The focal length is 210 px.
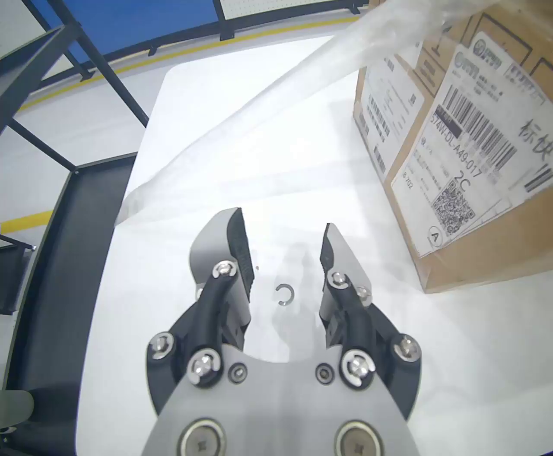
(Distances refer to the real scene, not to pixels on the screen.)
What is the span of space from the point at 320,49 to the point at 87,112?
2.28 metres

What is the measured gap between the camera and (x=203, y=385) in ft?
0.18

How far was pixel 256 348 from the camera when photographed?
0.552 feet

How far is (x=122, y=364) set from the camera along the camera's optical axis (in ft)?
0.57

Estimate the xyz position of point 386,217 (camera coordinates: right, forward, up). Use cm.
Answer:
(10.3, 20.5, 1.0)

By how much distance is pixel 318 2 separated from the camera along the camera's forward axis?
5.331ft

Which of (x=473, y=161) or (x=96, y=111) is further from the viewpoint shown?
(x=96, y=111)

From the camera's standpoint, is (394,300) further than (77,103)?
No

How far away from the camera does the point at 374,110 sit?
20.7 centimetres

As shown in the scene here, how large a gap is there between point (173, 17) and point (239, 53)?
2074 millimetres

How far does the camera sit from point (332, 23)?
65.14 inches

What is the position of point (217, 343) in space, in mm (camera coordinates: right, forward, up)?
(-21, 65, -37)

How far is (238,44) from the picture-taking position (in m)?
1.70

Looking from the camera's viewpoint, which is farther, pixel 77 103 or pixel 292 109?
pixel 77 103

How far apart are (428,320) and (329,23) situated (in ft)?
7.80

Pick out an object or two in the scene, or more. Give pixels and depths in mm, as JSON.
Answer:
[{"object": "small C-shaped metal clip", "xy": [286, 295], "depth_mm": 184}]

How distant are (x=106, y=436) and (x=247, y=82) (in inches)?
18.29

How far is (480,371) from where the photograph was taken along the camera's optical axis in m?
0.14
